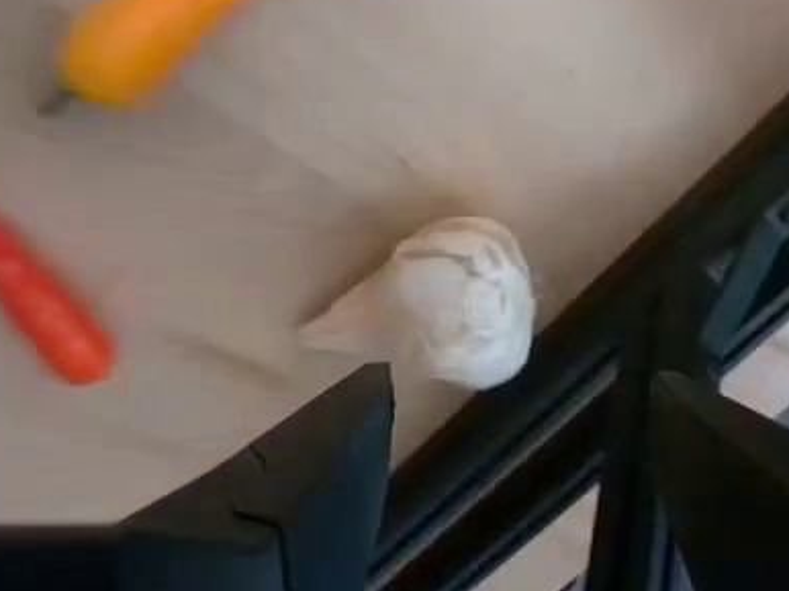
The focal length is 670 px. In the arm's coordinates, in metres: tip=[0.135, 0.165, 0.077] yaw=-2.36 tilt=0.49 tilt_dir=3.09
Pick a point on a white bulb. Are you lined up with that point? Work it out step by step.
White bulb: at (444, 299)
Where the gripper would land: (394, 146)
Error right in the image ~ 0.002 m
Error up in the image ~ -0.026 m
Image right, in the arm's axes = (cos(yaw), sin(yaw)) = (cos(-2.36), sin(-2.36)) = (-0.710, -0.704)
Image up, in the arm's axes = (-sin(yaw), cos(yaw)) = (0.704, -0.710)
Move = error right * image right + error up * image up = 0.002 * (-0.710, -0.704) + (-0.026) * (0.704, -0.710) = (-0.020, 0.017) m
Target = tip + move = (0.135, 0.165) + (-0.020, 0.017) = (0.115, 0.182) m
Length of the move = sqrt((-0.020)**2 + 0.017**2) = 0.026 m
Lined up (within 0.02 m)? 0.026 >= 0.02, so no
